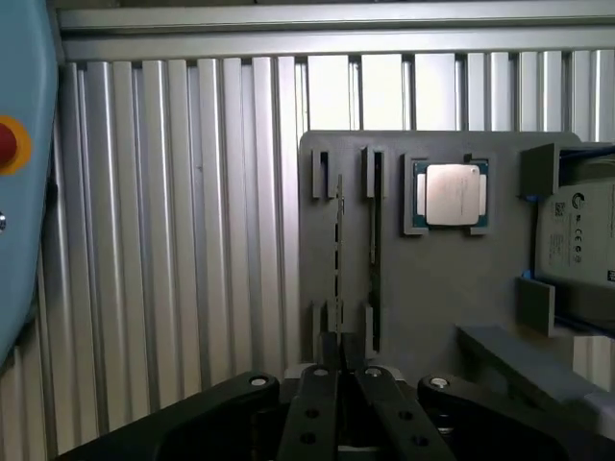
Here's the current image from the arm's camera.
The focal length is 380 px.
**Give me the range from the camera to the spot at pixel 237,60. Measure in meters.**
Estimated at 0.28 m.

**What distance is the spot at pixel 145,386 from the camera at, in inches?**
11 in from the camera.

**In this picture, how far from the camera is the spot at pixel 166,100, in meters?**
That's 0.28 m.

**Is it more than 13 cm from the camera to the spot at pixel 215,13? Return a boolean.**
True

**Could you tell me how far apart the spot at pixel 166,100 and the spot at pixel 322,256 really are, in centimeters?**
The distance is about 16 cm.

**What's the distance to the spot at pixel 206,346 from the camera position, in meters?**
Roughly 0.28 m from the viewpoint.

